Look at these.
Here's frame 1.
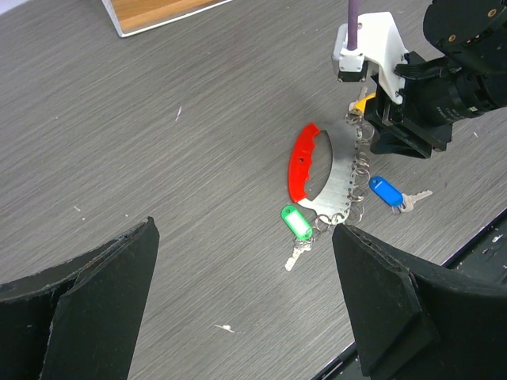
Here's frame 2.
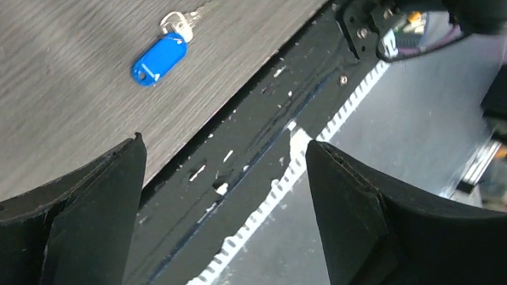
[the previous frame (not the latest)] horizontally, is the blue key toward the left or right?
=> right
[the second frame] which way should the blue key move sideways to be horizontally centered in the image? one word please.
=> right
